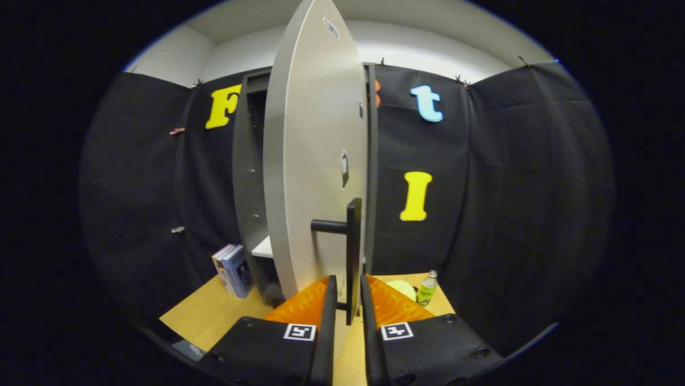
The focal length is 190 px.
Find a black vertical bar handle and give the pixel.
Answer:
(353, 242)

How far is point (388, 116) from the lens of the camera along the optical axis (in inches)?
33.93

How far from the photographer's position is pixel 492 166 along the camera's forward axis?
0.716 metres

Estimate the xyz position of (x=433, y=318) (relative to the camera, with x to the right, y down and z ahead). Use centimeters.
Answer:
(4.3, 7.0, 6.2)

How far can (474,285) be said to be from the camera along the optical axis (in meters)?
0.726

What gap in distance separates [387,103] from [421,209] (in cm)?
68.1

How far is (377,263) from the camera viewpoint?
1029mm

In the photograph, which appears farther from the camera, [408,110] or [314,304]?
[408,110]

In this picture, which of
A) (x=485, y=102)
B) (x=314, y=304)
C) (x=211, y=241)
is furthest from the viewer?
(x=211, y=241)

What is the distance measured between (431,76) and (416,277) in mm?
1298

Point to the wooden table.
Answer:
[208, 313]

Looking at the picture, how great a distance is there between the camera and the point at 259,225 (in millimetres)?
575

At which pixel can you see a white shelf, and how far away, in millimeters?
[263,248], 530 millimeters

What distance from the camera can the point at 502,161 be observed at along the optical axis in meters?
0.643

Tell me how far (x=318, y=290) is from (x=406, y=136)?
93.8cm

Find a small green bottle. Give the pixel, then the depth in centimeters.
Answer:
[427,287], 55.2 centimeters

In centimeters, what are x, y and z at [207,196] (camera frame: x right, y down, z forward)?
(-78.9, 1.9, 87.6)

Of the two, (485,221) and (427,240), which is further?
(427,240)

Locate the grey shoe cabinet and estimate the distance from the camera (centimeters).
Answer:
[247,185], 51.0 centimeters

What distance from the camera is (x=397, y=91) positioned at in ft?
2.704

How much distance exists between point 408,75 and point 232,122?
3.338ft

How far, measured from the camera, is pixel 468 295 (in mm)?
746
